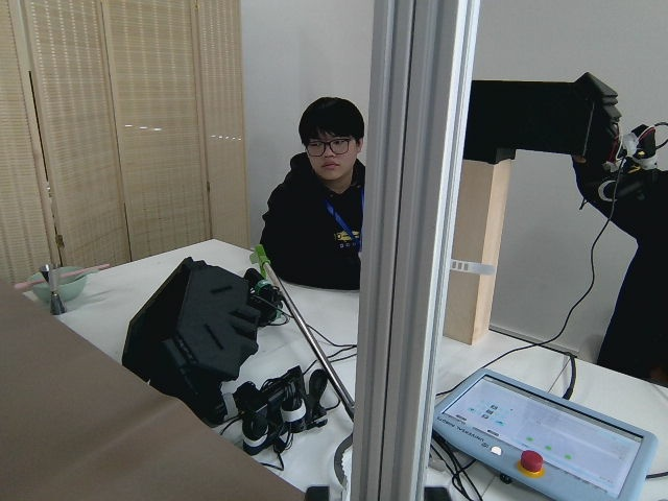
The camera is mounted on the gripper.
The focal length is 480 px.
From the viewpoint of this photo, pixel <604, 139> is 83.3 centimetres away.
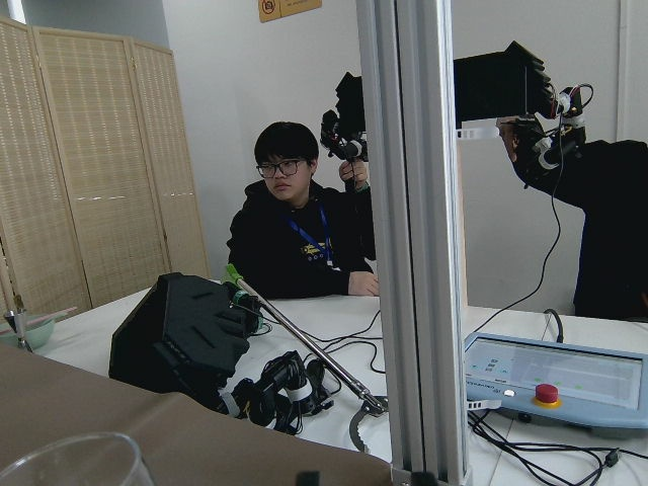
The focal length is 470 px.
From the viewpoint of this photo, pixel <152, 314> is 83.3 centimetres away.
